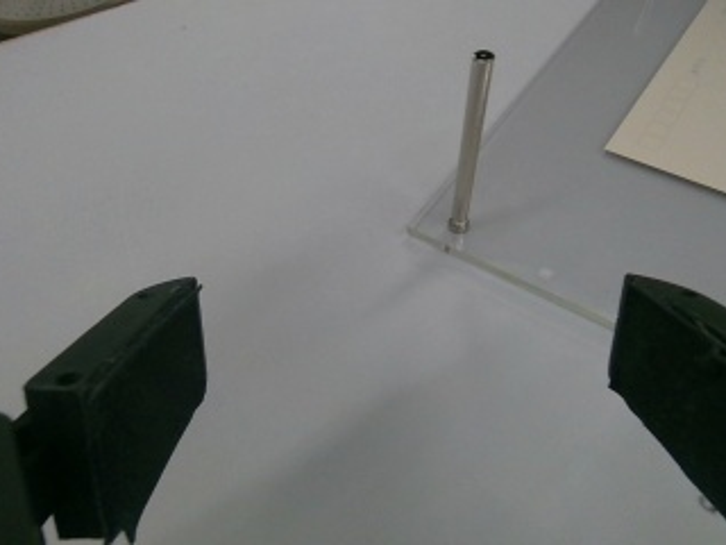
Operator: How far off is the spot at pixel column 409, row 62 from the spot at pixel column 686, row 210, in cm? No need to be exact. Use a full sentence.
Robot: As the crow flies, the spot at pixel column 686, row 210 to the spot at pixel column 409, row 62 is 15 cm.
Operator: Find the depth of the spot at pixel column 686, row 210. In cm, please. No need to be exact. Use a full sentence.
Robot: Looking through the camera, the spot at pixel column 686, row 210 is about 19 cm away.
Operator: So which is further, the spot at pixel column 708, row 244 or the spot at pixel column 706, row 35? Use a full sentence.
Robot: Out of the spot at pixel column 708, row 244 and the spot at pixel column 706, row 35, the one further from the camera is the spot at pixel column 706, row 35.
